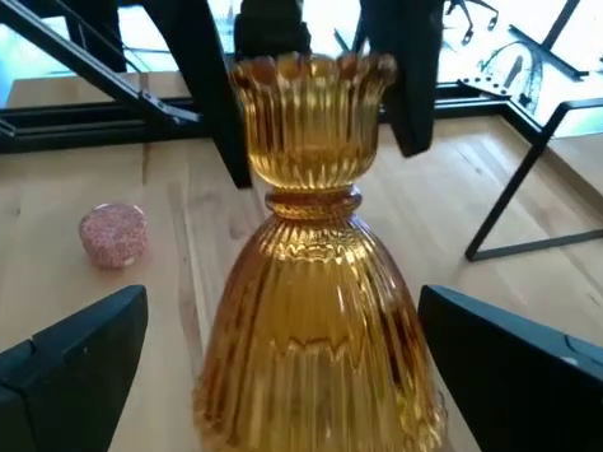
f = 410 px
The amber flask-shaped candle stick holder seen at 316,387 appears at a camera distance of 3 inches.
